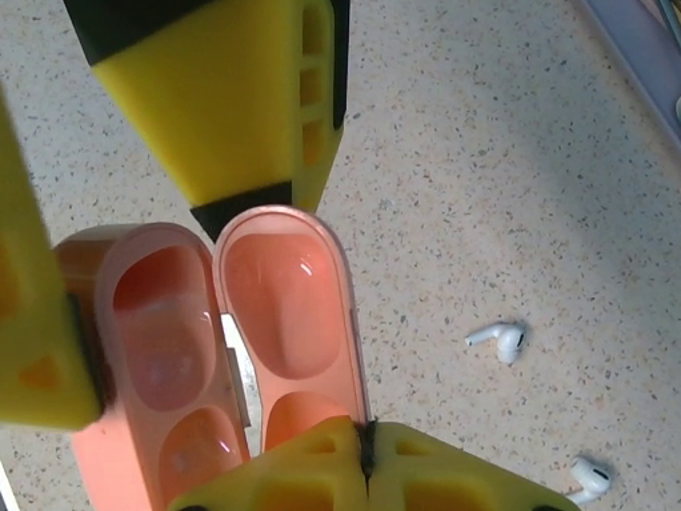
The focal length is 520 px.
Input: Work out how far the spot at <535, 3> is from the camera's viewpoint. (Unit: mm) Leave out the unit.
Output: 349
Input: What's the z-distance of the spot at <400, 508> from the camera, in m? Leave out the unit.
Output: 0.061
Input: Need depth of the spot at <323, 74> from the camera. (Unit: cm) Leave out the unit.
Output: 11.0
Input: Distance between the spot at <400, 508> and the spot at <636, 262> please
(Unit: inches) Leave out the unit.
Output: 11.9
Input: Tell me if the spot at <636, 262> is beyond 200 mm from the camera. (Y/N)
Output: Y
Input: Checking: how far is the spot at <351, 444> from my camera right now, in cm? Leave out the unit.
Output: 7.9
